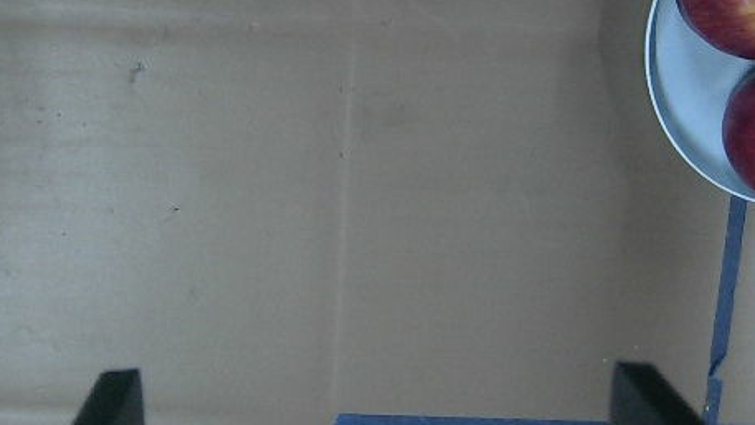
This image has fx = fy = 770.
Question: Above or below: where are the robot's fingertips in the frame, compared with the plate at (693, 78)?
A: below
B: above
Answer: A: below

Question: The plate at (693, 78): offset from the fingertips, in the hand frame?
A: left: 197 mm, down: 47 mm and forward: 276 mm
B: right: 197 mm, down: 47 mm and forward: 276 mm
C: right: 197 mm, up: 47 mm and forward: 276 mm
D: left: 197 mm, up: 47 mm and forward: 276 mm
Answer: C: right: 197 mm, up: 47 mm and forward: 276 mm

